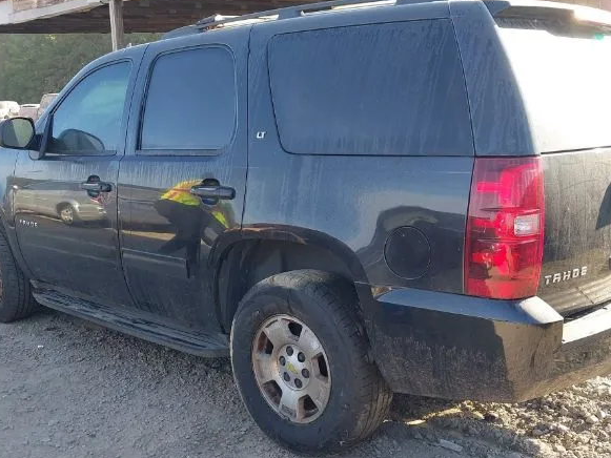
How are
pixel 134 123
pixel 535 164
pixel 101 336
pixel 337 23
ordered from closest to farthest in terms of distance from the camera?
pixel 535 164 → pixel 337 23 → pixel 134 123 → pixel 101 336

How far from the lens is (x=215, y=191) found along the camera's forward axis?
11.2 ft

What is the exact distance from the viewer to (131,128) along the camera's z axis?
403 cm

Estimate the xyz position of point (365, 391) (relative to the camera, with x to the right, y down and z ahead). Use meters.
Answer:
(0.25, 0.68, 2.95)

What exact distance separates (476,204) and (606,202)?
638mm

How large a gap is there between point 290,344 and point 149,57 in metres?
1.88

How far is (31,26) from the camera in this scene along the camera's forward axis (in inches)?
607

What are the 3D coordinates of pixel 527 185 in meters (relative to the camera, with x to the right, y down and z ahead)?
(0.79, -0.15, 2.52)

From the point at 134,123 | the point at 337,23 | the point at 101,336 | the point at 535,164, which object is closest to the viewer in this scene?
the point at 535,164

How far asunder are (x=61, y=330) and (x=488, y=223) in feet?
12.1

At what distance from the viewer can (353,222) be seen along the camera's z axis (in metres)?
2.88

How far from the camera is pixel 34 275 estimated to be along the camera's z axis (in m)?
4.97

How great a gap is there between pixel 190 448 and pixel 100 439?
1.59ft

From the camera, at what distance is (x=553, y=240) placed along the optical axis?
2622 mm

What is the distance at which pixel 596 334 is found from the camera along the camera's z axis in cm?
274

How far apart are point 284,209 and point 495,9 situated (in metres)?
1.18

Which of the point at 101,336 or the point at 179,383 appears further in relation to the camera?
the point at 101,336

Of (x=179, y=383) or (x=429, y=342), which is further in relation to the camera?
(x=179, y=383)

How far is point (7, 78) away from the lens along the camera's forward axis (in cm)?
6041

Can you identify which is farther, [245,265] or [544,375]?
[245,265]

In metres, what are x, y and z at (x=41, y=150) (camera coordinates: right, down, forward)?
(-1.70, -0.50, 4.64)

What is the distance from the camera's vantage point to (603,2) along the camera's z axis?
45.3ft

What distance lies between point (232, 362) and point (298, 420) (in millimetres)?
440
